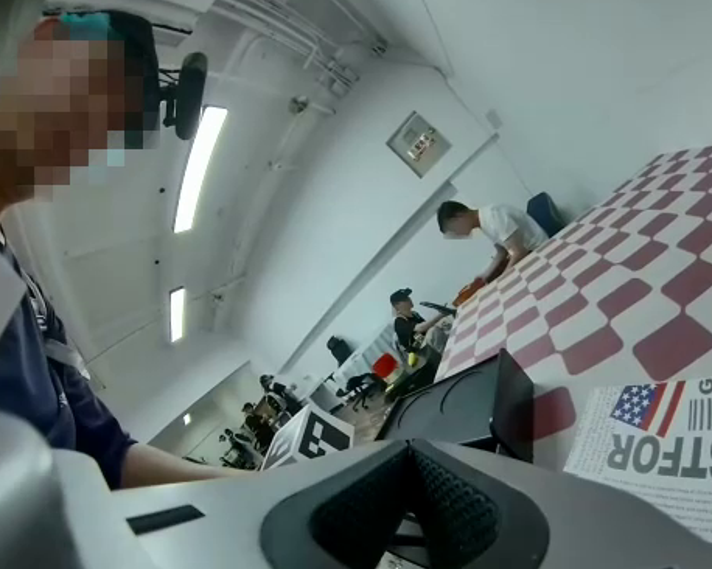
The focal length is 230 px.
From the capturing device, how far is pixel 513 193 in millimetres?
1927

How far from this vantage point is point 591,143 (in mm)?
732

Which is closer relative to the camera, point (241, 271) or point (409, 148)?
point (409, 148)

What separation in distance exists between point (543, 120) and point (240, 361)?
5771 mm

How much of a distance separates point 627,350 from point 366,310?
10.548 feet

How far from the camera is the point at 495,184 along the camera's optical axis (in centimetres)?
199.6

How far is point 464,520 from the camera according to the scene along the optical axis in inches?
2.10

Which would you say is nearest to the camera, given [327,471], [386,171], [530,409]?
[327,471]

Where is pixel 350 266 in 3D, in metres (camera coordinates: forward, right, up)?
(3.147, -0.074, 0.235)

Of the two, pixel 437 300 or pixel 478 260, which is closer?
pixel 478 260

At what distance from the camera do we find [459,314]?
807mm

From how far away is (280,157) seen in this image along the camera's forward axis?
2690mm

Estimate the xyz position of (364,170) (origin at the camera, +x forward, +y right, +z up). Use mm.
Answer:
(2623, 60, 1295)

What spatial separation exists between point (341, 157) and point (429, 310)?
2129mm

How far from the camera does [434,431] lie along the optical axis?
251 mm

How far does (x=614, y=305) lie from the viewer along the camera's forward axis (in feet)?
0.707

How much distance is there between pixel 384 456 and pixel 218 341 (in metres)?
5.615

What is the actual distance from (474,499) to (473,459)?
0.057ft

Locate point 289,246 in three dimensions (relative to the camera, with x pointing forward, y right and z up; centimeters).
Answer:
(349.7, -95.8, 55.6)

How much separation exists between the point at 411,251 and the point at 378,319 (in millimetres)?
1102

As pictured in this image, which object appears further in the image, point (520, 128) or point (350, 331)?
point (350, 331)

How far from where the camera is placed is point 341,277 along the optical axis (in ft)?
10.735

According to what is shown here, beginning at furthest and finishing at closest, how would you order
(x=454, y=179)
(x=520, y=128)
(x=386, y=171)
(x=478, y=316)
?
(x=386, y=171)
(x=454, y=179)
(x=520, y=128)
(x=478, y=316)
